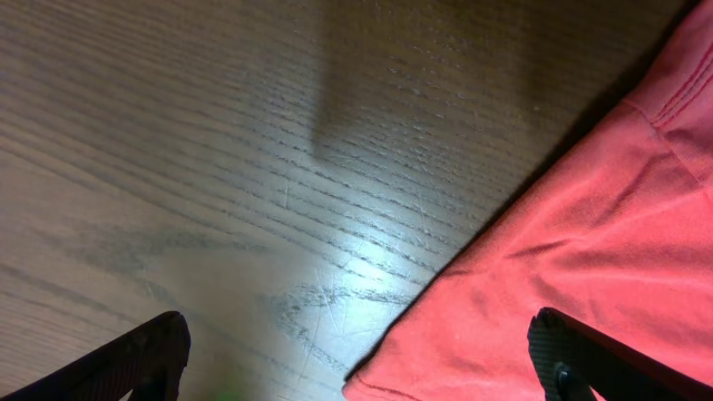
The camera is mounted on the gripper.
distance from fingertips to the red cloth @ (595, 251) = 5 inches
